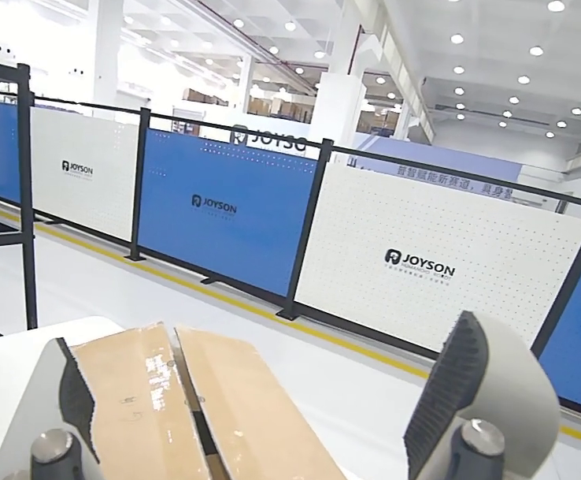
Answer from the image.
please estimate depth for point column 413, row 362
(A) 2.26 metres
(B) 0.26 metres
(C) 1.10 metres
(D) 0.53 metres
(A)
Checking: how far is point column 420, row 223 from my camera right now?
(A) 2.31 metres
(B) 4.75 metres
(A)
Give me the depth of point column 297, row 154.
(A) 5.54 metres
(B) 2.54 metres
(C) 12.05 metres
(D) 26.23 metres
(B)
